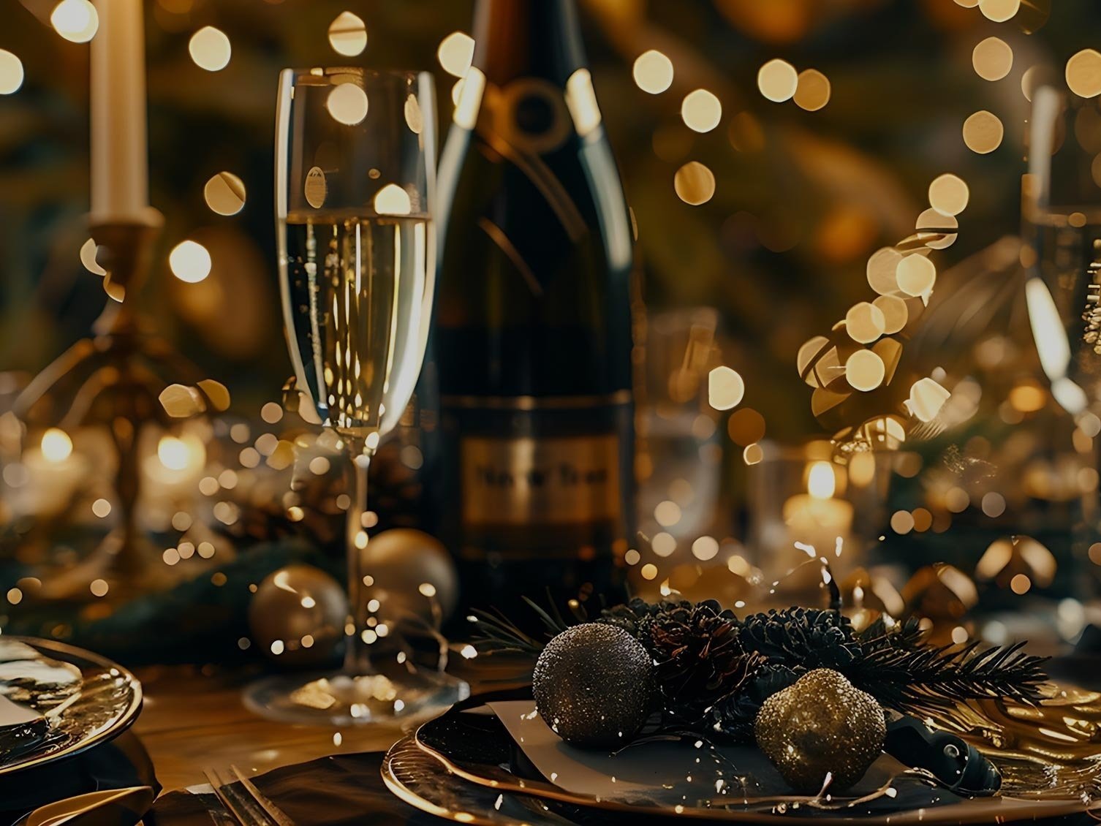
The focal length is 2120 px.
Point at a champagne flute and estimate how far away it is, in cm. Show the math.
Pixel: (357, 330)
Edges: (352, 724), (357, 69)
Span in the image = sqrt((357 - 352)^2 + (724 - 69)^2) = 655 px
Physical span ≈ 24.6 cm
Depth = focal length * physical span / span in the image = 2120 * 24.6 / 655 = 79.6 cm
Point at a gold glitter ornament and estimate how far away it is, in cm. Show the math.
Pixel: (821, 732)
Edges: (754, 729), (887, 733)
Span in the image = sqrt((887 - 754)^2 + (733 - 729)^2) = 133 px
Physical span ≈ 3.6 cm
Depth = focal length * physical span / span in the image = 2120 * 3.6 / 133 = 57.4 cm
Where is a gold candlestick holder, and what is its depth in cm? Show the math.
Pixel: (120, 410)
Edges: (103, 599), (131, 221)
Span in the image = sqrt((131 - 103)^2 + (599 - 221)^2) = 379 px
Physical span ≈ 17.6 cm
Depth = focal length * physical span / span in the image = 2120 * 17.6 / 379 = 98.4 cm
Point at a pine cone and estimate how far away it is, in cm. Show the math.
Pixel: (697, 658)
Edges: (696, 725), (700, 603)
Span in the image = sqrt((700 - 696)^2 + (725 - 603)^2) = 122 px
Physical span ≈ 3.6 cm
Depth = focal length * physical span / span in the image = 2120 * 3.6 / 122 = 62.6 cm
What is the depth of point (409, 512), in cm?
95.9
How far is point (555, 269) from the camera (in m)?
1.019
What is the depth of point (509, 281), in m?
1.015
